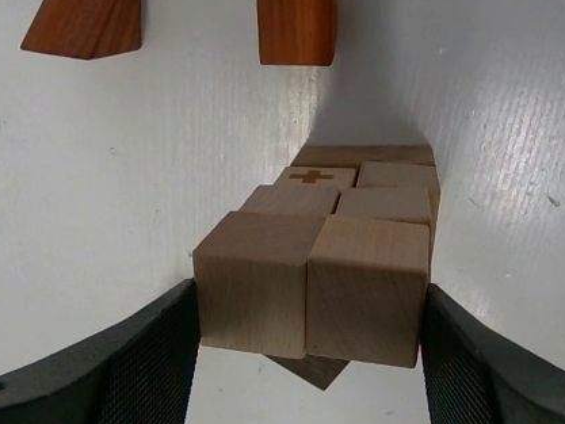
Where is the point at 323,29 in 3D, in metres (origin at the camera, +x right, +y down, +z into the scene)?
(0.016, -0.072, 0.209)

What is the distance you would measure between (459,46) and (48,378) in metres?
0.196

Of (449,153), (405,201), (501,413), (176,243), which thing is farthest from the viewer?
(176,243)

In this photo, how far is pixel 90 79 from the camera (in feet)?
0.844

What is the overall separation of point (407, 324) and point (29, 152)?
0.735 ft

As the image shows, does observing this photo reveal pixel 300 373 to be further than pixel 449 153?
Yes

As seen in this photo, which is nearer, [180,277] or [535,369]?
[535,369]

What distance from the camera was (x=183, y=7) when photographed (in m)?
0.235

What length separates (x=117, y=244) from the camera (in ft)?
0.949

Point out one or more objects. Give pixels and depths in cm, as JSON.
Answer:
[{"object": "reddish block", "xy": [296, 16], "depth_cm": 20.9}, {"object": "reddish-brown wedge", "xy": [87, 0], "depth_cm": 22.0}]

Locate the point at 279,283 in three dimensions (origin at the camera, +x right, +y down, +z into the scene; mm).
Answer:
(0, 18, 137)

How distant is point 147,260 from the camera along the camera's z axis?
28.9 centimetres

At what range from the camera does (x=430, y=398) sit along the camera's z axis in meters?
0.126

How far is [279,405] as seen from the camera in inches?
12.17

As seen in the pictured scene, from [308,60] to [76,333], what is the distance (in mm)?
213

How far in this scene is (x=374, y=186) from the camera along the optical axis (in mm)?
187

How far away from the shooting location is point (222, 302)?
0.143 meters

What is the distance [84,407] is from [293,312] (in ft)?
0.218
